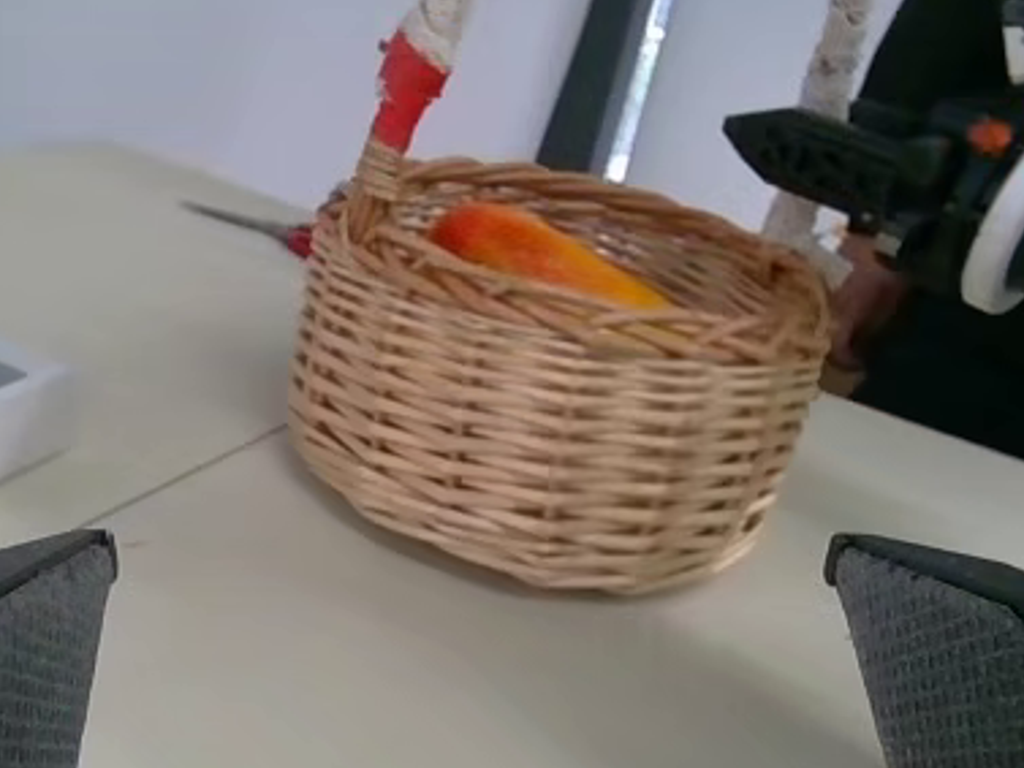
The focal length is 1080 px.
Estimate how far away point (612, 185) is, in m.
0.481
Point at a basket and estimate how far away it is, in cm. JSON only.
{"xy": [571, 440], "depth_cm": 34.0}
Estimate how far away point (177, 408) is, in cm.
45.2
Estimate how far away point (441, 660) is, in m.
0.327
